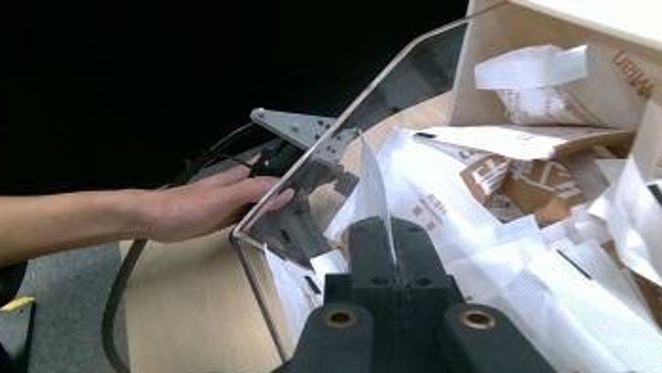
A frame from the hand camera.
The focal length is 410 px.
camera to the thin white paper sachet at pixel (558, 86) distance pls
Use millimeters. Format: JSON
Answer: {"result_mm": 123}
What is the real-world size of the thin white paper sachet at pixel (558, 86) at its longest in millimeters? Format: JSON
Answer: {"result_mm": 49}
